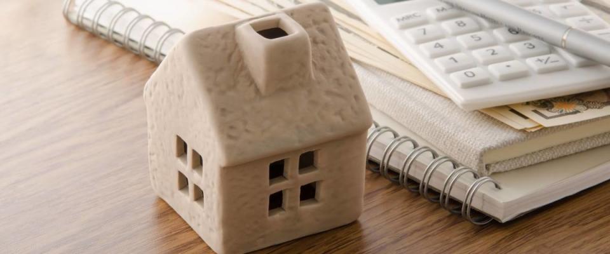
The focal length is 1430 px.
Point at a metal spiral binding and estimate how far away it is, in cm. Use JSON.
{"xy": [427, 173], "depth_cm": 48.1}
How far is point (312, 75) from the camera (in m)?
0.438
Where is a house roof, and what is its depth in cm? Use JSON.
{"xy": [280, 106], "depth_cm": 43.2}
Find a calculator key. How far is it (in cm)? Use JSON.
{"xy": [509, 70], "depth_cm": 50.1}
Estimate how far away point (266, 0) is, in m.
0.582
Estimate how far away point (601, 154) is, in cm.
49.7
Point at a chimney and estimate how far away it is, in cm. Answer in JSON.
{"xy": [276, 52], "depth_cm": 42.5}
